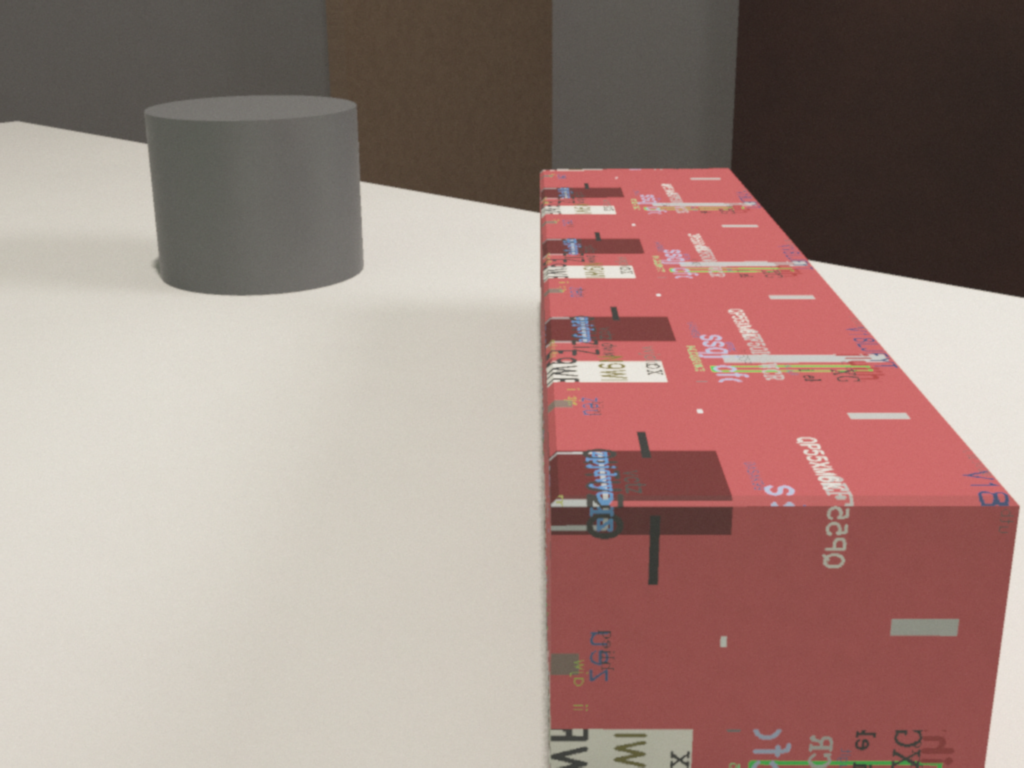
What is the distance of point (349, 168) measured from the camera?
34.8 centimetres

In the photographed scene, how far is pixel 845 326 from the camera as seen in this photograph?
0.182 m

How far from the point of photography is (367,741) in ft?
0.490

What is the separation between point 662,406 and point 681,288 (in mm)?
55

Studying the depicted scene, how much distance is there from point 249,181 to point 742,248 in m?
0.151

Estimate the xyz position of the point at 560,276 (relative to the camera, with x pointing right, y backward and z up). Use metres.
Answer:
(0.008, -0.210, 0.018)

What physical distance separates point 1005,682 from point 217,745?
0.097 m

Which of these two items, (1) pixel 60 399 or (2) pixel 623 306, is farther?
(1) pixel 60 399

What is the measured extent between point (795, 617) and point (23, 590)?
0.114m

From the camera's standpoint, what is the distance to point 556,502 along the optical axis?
0.127 metres

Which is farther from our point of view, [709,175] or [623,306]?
[709,175]

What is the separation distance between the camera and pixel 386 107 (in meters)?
2.266

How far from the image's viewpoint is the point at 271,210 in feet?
1.091

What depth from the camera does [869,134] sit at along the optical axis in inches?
96.79

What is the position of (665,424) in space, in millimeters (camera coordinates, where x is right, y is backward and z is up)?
(18, -146, -5)

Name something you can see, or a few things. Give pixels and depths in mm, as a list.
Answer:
- box (747,502): 127 mm

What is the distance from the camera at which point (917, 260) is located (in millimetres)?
2455
